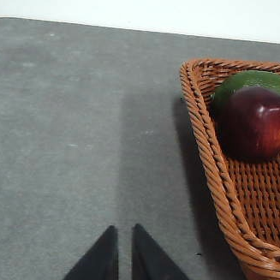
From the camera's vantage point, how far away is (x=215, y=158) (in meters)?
0.273

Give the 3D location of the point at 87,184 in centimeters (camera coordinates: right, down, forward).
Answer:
(-4.4, 3.8, 32.6)

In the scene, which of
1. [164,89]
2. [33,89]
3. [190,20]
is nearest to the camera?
[33,89]

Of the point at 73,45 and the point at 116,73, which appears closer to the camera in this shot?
the point at 116,73

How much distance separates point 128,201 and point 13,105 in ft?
0.648

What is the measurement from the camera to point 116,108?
1.475 ft

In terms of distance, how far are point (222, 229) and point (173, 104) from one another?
0.270 m

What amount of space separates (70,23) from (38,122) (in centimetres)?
36.9

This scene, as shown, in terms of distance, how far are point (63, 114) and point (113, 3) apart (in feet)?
1.148

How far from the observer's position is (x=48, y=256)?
0.257 metres

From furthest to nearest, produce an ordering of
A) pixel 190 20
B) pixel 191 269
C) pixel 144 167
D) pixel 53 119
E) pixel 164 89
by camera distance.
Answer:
pixel 190 20 > pixel 164 89 > pixel 53 119 > pixel 144 167 > pixel 191 269

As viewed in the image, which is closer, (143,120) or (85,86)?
(143,120)

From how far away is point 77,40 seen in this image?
25.18 inches

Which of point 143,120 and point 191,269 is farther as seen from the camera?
point 143,120

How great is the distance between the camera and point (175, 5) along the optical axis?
0.701 metres

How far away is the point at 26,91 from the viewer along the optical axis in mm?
463

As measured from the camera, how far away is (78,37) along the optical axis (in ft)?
2.142

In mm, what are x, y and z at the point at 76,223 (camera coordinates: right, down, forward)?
(-47, 62, 286)

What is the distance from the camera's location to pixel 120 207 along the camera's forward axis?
0.305m

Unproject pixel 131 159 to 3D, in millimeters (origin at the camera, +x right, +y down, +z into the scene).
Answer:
(-8, 19, 363)

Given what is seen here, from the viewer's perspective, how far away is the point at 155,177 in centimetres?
34.3

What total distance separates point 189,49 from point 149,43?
2.69 inches

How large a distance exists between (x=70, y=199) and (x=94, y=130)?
0.366 ft
